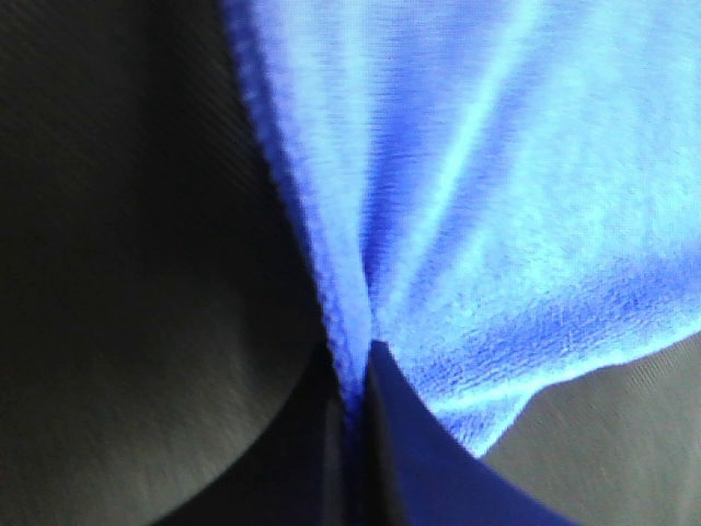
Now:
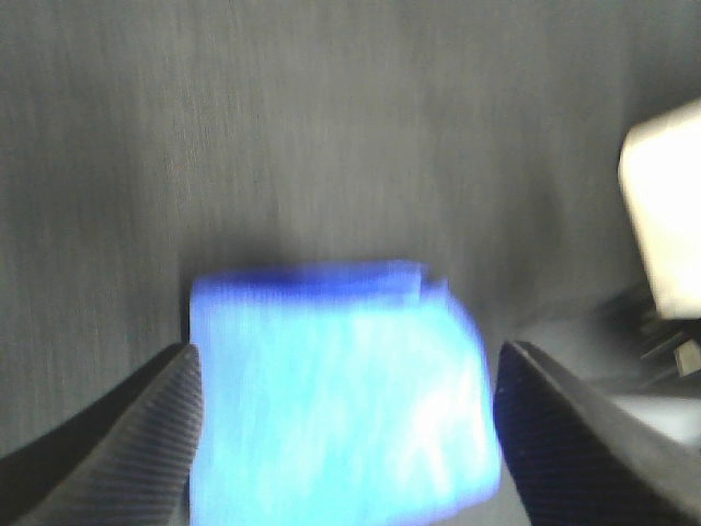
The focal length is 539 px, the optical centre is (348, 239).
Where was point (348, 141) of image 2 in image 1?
out of view
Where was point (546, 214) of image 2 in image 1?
out of view
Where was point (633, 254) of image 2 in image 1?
out of view
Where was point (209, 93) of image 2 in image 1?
out of view
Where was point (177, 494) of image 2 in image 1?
on the gripper
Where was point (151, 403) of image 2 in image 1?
on the gripper
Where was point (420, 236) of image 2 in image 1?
out of view
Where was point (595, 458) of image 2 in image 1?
on the gripper
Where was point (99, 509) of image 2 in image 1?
on the gripper
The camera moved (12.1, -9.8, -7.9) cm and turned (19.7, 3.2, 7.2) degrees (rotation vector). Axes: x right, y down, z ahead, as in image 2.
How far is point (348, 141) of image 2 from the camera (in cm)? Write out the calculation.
In image 1: out of view, so can't triangulate
Depth ≈ 30.3 cm
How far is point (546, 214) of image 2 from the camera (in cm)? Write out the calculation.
In image 1: out of view, so can't triangulate
Depth ≈ 39.4 cm
